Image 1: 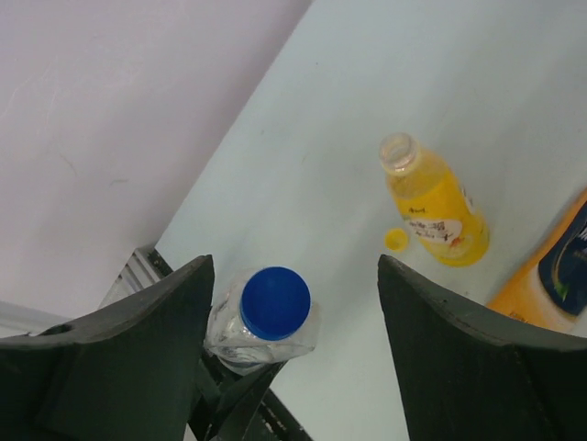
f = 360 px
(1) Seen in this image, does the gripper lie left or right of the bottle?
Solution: Left.
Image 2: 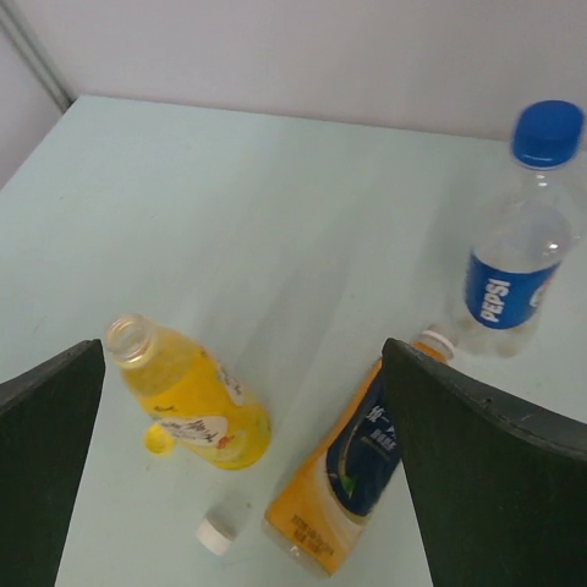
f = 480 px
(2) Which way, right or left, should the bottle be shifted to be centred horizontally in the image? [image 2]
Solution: Right.
